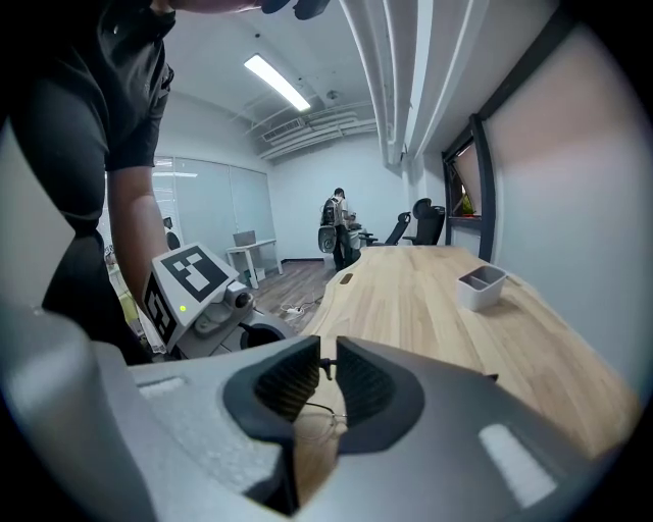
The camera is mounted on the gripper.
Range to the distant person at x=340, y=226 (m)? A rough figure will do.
2.97 m.
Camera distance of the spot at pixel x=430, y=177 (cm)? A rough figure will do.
172 cm.
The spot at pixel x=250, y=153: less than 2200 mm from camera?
No.
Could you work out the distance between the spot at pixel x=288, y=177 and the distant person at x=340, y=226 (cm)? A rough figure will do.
189 cm.
